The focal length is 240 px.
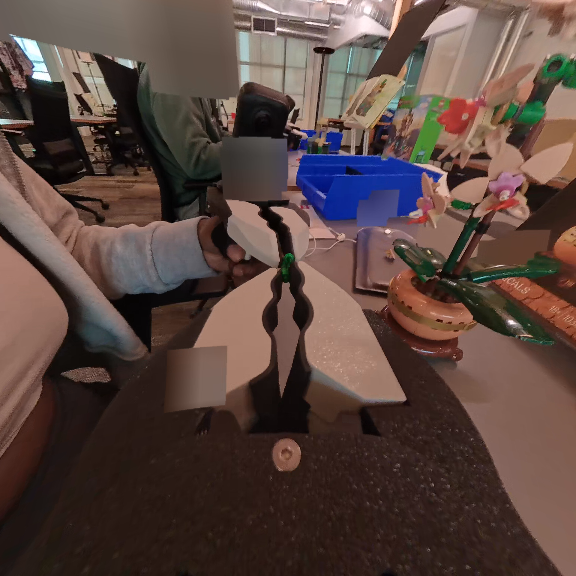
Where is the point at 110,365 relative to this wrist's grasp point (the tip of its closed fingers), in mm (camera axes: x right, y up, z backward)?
(-240, -116, -185)

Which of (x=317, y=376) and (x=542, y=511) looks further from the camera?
(x=542, y=511)

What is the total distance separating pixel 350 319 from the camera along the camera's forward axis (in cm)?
8.9

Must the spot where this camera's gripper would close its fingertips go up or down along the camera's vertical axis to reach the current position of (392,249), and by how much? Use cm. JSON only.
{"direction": "up", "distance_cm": 5.6}

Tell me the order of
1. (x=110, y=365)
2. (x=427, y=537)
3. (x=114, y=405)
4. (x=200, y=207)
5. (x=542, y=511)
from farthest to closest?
(x=200, y=207)
(x=110, y=365)
(x=542, y=511)
(x=114, y=405)
(x=427, y=537)

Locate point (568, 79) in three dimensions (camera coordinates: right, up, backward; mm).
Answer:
(102, 76, -88)

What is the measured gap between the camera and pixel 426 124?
0.872 m

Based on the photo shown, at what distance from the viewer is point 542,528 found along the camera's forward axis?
15.1 cm

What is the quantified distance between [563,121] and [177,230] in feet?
7.474

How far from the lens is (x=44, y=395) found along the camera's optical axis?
0.213m

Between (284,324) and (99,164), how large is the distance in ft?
16.762

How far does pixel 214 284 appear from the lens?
421mm

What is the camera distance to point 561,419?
0.689 feet

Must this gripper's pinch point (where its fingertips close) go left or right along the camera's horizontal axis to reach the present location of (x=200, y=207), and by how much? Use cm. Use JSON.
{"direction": "left", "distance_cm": 33.7}

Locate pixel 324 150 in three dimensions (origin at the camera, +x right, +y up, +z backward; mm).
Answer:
(168, 639, -1123)

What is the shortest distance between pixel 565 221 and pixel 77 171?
302.8 cm

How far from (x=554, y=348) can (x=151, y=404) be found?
1.332 ft

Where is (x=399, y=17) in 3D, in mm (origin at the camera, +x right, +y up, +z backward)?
(1875, 4537, -4054)

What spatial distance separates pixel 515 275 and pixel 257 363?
251 millimetres

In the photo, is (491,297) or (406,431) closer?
(406,431)

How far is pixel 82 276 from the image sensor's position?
9.43 inches

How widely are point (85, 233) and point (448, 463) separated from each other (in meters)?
0.412

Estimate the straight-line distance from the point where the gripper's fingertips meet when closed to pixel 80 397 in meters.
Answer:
0.270

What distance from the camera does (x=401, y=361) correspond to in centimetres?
7.3

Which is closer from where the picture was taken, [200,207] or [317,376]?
[317,376]

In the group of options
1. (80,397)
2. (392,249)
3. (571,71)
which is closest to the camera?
(571,71)

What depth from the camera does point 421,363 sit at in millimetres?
73
